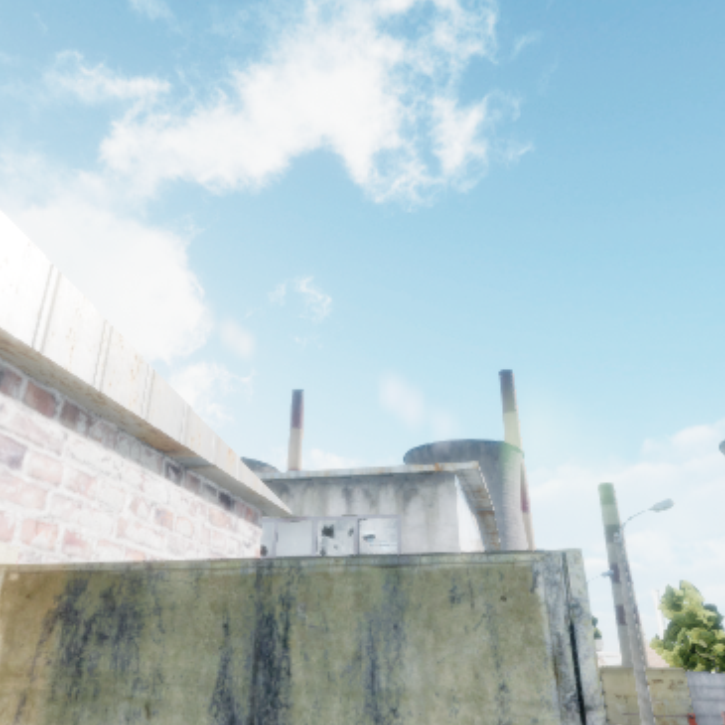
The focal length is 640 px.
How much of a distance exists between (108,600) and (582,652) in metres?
1.96

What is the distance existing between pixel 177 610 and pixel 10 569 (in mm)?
1013

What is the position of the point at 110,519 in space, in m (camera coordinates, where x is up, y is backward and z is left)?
(-1.04, -4.04, 1.67)

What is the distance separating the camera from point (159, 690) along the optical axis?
8.24 ft

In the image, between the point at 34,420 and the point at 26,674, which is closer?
the point at 26,674

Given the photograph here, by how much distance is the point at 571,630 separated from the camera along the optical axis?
2179 millimetres

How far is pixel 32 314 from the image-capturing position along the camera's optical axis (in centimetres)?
317

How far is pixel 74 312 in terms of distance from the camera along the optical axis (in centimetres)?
351

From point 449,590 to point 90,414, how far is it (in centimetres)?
266

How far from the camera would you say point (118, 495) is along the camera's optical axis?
415cm

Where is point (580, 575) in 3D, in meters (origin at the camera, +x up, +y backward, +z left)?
(-0.73, -2.24, -0.73)

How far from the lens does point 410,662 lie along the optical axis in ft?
7.49

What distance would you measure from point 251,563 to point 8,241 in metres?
2.00

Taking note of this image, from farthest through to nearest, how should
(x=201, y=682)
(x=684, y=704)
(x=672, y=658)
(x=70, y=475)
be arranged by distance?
(x=672, y=658) > (x=684, y=704) > (x=70, y=475) > (x=201, y=682)

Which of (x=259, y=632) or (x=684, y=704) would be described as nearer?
(x=259, y=632)

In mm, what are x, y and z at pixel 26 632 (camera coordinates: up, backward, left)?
(-1258, -2810, 1562)

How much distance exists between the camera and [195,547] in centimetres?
513

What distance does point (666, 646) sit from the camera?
205 feet

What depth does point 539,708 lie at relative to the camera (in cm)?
211

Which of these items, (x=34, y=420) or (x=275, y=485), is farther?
(x=275, y=485)

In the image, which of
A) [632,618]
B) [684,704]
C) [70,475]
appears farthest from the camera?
[684,704]

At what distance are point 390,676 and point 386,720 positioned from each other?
0.14 meters

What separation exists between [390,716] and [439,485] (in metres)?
14.2
